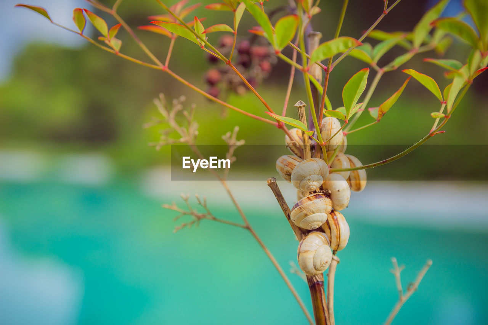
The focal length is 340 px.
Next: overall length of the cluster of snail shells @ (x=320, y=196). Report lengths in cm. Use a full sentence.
The actual length of the cluster of snail shells @ (x=320, y=196) is close to 5 centimetres.
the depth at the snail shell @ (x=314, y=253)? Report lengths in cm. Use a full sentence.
The snail shell @ (x=314, y=253) has a depth from the camera of 11 centimetres.
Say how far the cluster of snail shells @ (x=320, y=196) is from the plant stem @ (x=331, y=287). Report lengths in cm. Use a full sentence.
The 3D distance between the cluster of snail shells @ (x=320, y=196) and the plant stem @ (x=331, y=287) comes to 4 centimetres.
